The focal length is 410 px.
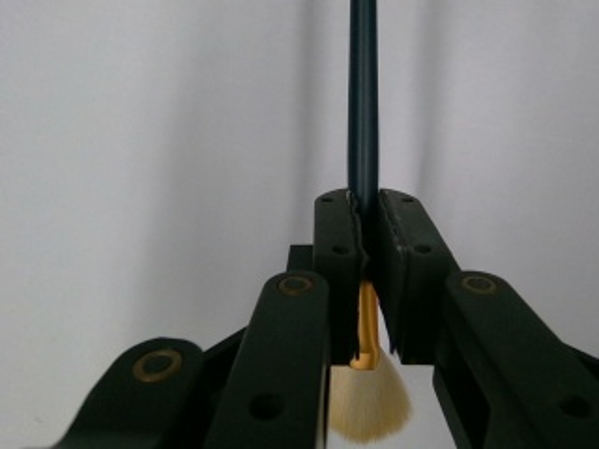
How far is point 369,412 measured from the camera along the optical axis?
0.091 m

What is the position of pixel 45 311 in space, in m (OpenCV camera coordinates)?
(-0.108, 0.037, 0.184)

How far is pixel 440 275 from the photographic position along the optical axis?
0.075m

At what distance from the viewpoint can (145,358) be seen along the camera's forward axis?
6.3 cm

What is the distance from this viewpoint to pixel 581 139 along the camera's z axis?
14.7 centimetres

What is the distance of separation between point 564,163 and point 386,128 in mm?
71

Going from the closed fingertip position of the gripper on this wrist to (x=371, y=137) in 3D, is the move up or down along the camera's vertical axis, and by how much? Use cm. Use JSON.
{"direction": "up", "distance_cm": 2.2}

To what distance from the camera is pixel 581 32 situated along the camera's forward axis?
0.146m

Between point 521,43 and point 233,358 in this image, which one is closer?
point 233,358

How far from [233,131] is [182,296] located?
0.071 metres

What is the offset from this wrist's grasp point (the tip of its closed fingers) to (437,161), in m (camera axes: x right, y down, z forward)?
(0.034, -0.027, 0.046)

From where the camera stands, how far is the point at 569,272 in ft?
0.492

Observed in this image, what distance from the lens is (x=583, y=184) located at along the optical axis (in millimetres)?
148

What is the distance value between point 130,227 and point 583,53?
0.194 m

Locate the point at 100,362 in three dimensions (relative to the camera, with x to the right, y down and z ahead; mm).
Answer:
(-85, 59, 181)

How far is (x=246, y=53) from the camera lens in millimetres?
166

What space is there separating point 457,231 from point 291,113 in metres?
0.082

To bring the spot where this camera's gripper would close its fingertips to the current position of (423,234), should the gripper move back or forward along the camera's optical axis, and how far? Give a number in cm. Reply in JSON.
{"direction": "back", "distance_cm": 2.7}

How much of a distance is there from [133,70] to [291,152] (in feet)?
0.243

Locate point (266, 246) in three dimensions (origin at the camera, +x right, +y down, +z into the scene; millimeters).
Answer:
(-13, 9, 168)

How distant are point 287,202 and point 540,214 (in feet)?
0.329

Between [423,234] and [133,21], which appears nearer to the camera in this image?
[423,234]

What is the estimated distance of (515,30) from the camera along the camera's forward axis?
150 mm

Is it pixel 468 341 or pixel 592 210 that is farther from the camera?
pixel 592 210

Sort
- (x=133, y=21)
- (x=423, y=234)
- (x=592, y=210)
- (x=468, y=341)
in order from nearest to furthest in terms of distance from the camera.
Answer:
(x=468, y=341), (x=423, y=234), (x=592, y=210), (x=133, y=21)

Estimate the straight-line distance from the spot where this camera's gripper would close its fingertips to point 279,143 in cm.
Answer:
7.1

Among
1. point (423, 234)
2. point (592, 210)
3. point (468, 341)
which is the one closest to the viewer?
point (468, 341)
